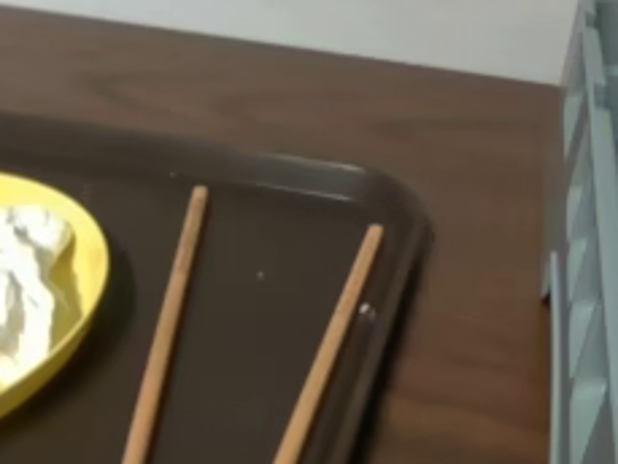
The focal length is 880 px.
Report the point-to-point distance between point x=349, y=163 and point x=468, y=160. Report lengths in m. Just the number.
0.069
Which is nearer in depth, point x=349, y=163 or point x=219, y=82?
point x=349, y=163
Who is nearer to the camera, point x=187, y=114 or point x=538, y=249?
point x=538, y=249
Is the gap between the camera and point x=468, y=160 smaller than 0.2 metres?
No
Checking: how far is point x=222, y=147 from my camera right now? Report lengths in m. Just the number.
0.478
